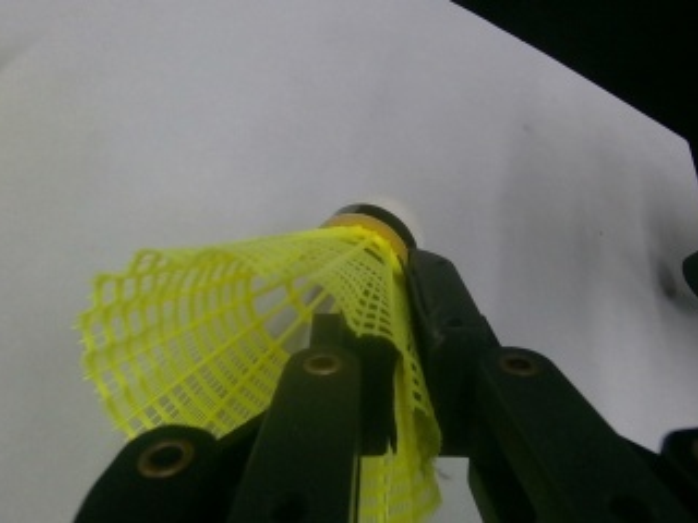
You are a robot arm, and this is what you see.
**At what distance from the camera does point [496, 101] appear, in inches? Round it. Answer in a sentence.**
From the lens, point [496, 101] is about 9 inches away.

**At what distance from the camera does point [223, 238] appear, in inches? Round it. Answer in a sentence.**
Point [223, 238] is at a depth of 5 inches.

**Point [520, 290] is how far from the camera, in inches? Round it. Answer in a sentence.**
Point [520, 290] sits 7 inches from the camera.

